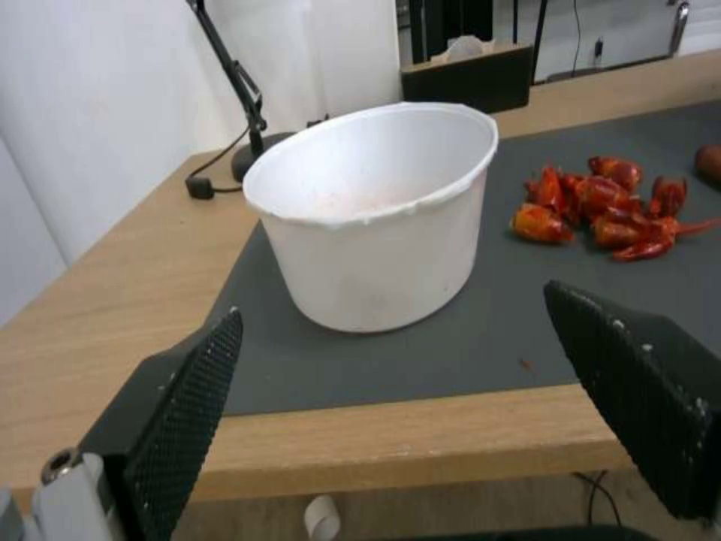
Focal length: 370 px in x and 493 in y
The spot at pixel (144, 330) has a depth from the camera of 14.1 in.
The spot at pixel (237, 385) has a depth from the camera of 11.5 in.
The spot at pixel (564, 394) has a depth from the camera of 9.9 in.
The spot at pixel (511, 188) has a depth from the camera of 18.1 in.
The spot at pixel (45, 370) has a depth from the camera of 13.4 in.
The spot at pixel (211, 43) has a depth from the camera of 26.5 in.
The 3D distance between the spot at pixel (45, 370) and the spot at pixel (211, 43) comes to 20.0 in.
